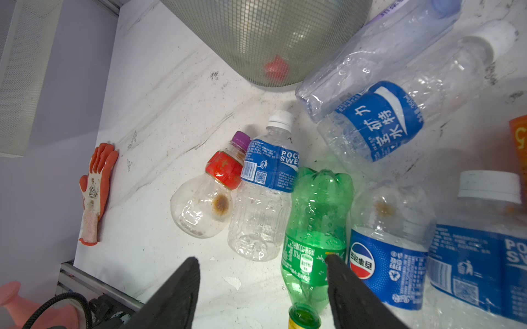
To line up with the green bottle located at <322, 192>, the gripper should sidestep right.
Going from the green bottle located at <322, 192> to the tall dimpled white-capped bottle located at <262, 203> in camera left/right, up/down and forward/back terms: 2.3 inches left, 0.6 inches down and 0.9 inches forward.
